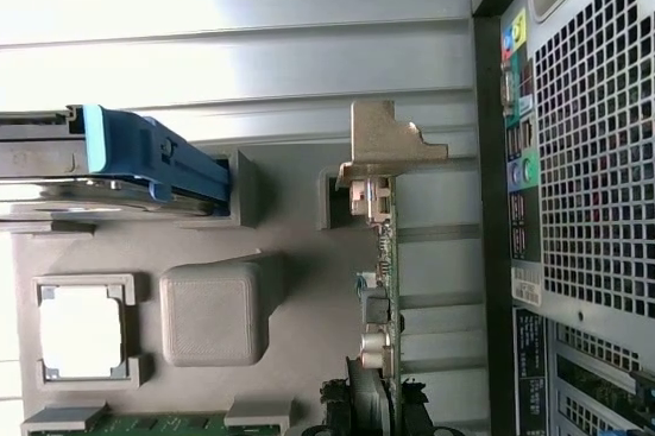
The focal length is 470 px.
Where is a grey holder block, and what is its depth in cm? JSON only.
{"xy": [218, 305], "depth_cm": 13.1}
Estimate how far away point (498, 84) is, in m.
0.252
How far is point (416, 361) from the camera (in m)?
0.282
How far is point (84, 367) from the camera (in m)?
0.257
